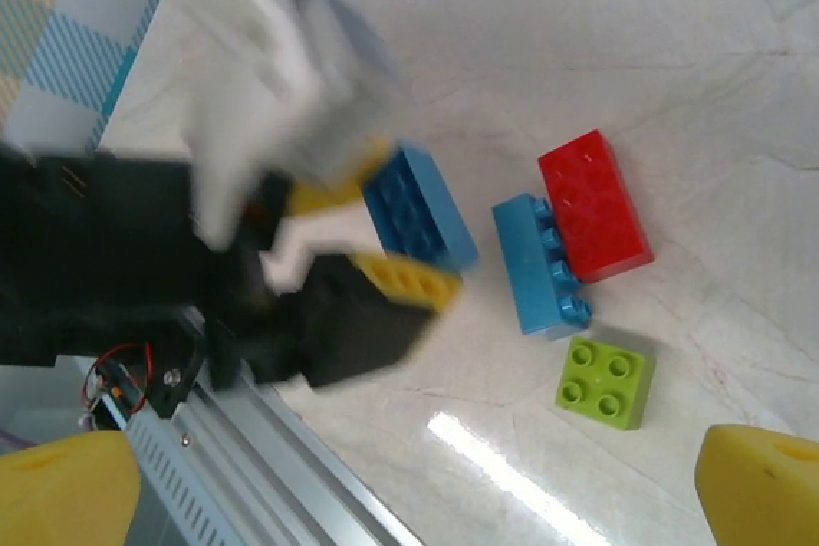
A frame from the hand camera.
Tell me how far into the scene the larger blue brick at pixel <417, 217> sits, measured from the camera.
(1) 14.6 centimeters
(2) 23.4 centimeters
(2) 23.4 centimeters
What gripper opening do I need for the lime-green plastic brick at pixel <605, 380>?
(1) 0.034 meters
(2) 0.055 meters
(1) 0.034 meters
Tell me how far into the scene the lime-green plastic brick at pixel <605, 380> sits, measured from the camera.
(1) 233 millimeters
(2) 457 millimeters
(1) 233 millimeters
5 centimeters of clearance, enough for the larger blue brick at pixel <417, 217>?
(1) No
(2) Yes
(2) Yes
